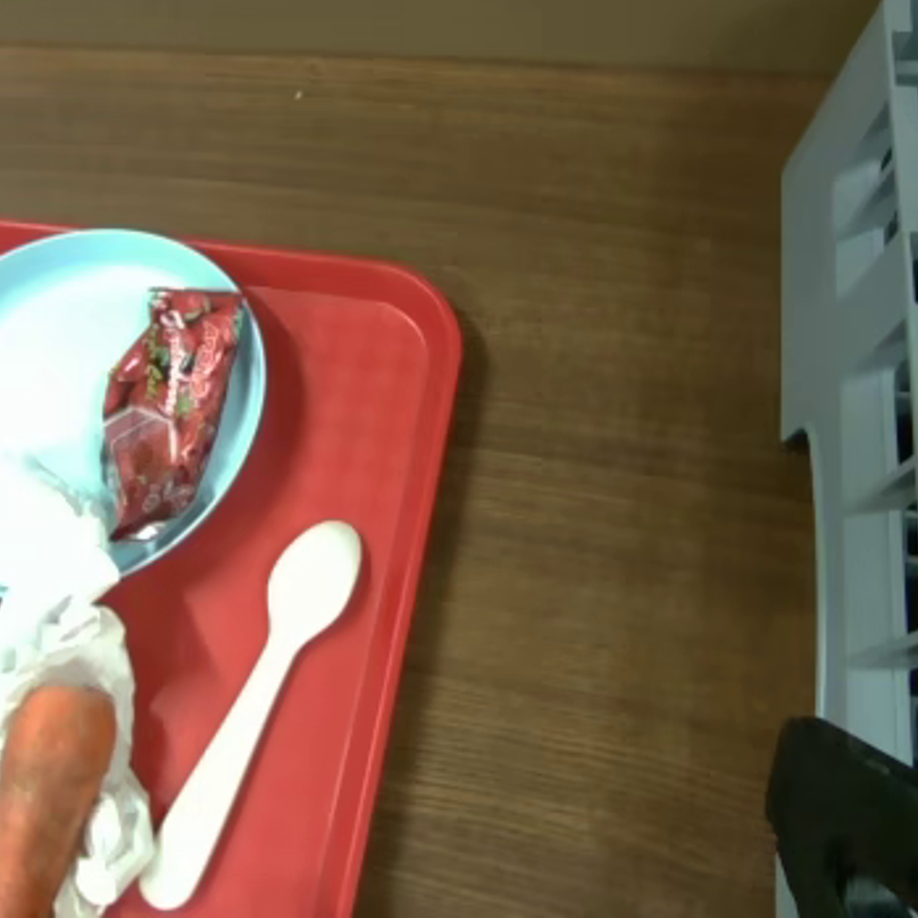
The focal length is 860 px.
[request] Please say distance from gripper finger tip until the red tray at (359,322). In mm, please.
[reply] I'd put it at 319mm.
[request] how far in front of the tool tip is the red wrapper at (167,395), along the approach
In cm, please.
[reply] 27.8cm from the fingertips.
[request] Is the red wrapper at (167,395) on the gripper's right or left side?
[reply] Left, that's it.
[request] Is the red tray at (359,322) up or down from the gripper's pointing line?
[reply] It's down in the gripper's frame.
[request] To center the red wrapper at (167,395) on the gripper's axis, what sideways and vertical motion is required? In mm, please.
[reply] Move the gripper 88mm left and 66mm down.
